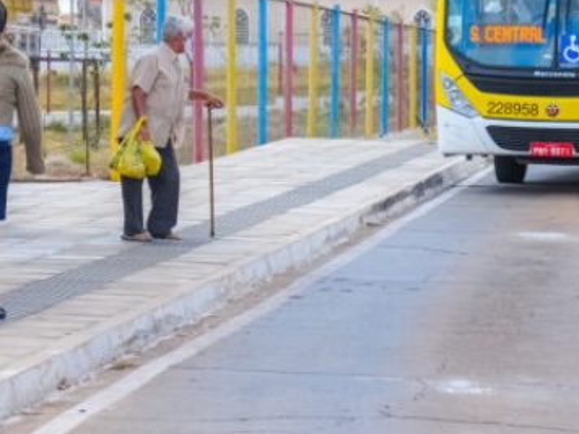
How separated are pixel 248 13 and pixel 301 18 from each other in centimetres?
271

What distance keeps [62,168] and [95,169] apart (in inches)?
18.5

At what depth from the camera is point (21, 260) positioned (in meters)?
14.4

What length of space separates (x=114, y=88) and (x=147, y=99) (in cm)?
707

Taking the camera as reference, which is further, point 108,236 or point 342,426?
point 108,236

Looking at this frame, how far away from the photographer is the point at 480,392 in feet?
32.9

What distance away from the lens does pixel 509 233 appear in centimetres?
1822

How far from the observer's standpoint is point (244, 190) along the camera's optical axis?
21152 mm

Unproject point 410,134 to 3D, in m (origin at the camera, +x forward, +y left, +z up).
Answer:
(40.10, -2.29, 1.57)

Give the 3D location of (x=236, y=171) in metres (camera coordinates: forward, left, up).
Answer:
(24.23, 0.61, 0.52)

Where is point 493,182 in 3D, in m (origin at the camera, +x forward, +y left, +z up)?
(24.49, -2.35, 0.39)

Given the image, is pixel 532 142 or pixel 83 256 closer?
pixel 83 256

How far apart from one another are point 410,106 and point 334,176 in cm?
2078

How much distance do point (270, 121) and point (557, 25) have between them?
409 inches

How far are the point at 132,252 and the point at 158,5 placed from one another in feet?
30.1

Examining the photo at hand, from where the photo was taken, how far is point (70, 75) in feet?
80.5

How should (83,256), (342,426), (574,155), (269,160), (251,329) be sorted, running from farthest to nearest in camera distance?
(269,160)
(574,155)
(83,256)
(251,329)
(342,426)

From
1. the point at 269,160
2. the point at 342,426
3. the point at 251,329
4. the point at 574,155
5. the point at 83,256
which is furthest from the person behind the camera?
the point at 269,160

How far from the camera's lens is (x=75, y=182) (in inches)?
873

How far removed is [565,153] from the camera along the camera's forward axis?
22.3 metres

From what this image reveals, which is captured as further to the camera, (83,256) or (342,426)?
(83,256)

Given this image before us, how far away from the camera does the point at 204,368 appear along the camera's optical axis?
10.7 metres

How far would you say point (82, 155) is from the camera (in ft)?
86.1
